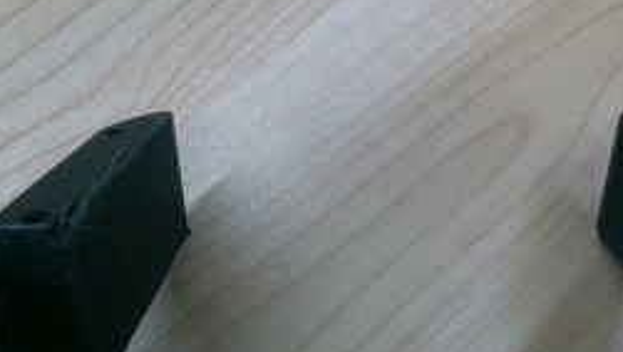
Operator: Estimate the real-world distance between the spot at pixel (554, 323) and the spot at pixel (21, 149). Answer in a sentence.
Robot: That's roughly 10.8 cm.
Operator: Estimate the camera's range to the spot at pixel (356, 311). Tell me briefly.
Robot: Depth: 9.6 cm.
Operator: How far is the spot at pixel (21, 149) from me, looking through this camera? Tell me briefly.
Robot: 11.2 cm.
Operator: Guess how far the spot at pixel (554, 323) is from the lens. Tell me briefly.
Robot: Roughly 9.4 cm from the viewpoint.
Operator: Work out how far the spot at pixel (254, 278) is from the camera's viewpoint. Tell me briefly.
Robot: Looks like 10.0 cm.
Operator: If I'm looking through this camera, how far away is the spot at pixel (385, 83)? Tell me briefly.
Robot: Around 11.3 cm.
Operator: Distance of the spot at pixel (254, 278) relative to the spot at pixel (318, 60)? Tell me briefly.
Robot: 4.8 cm
